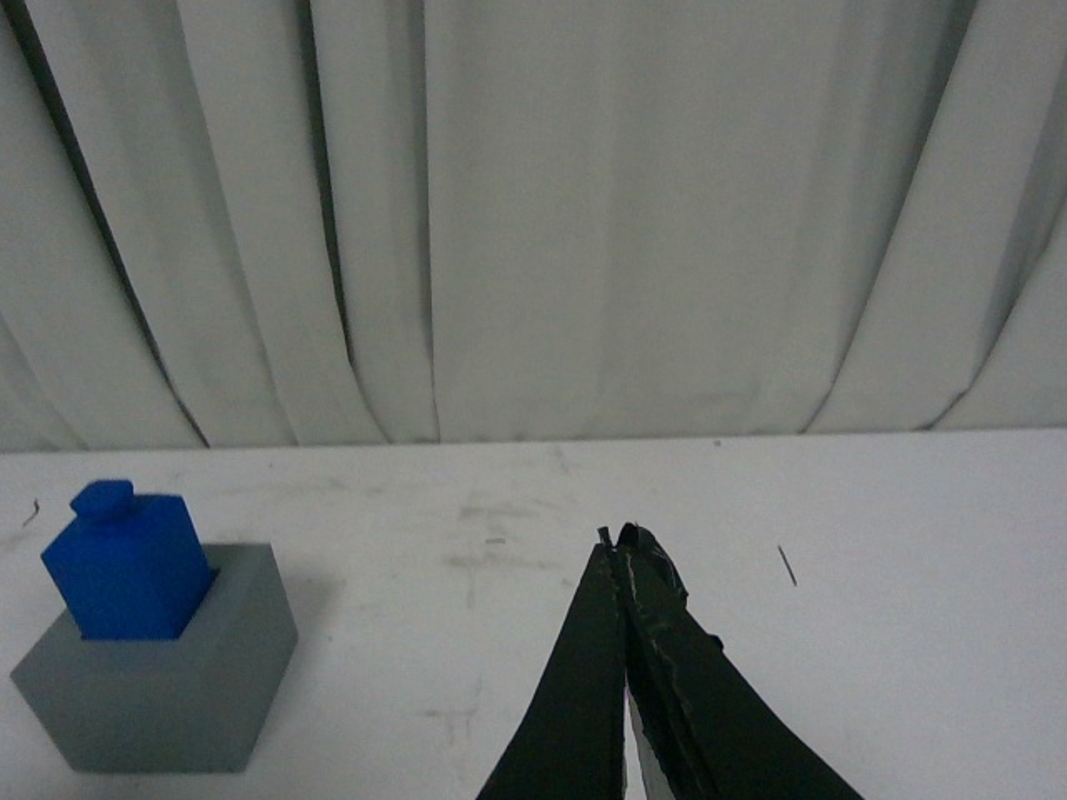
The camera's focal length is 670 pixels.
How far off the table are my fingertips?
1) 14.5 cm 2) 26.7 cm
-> 2)
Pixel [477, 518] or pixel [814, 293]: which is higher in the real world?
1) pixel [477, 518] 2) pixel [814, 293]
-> 2)
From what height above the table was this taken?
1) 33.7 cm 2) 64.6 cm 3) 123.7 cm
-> 1)
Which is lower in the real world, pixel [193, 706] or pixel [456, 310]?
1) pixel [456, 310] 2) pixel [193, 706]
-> 2)
